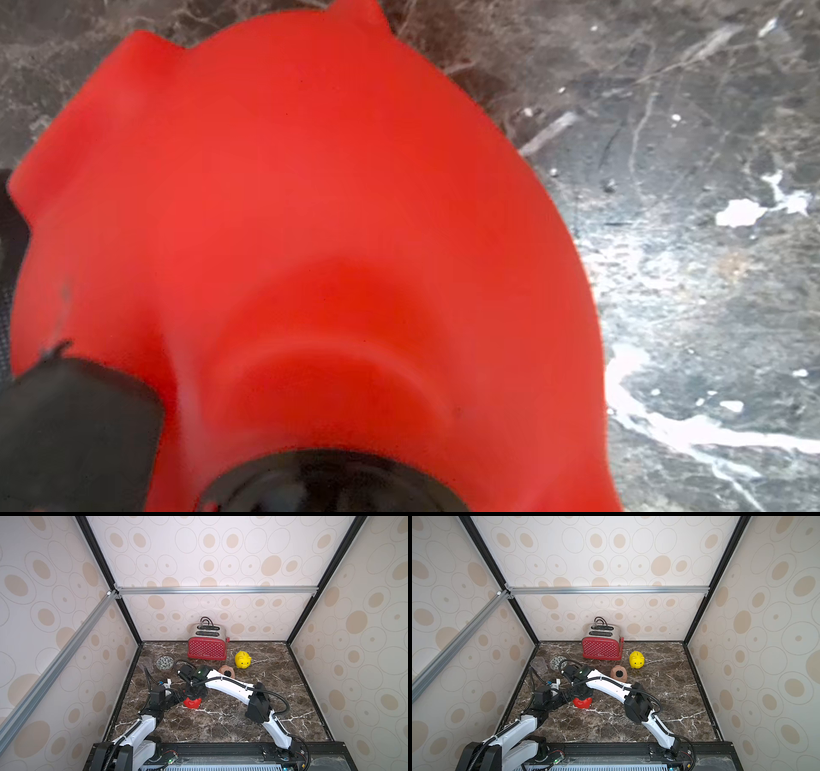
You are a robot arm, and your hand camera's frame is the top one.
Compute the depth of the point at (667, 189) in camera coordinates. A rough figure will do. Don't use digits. Sixteen centimetres.
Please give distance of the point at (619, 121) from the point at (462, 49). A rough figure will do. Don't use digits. Four centimetres.
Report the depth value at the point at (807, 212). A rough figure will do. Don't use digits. Sixteen centimetres.
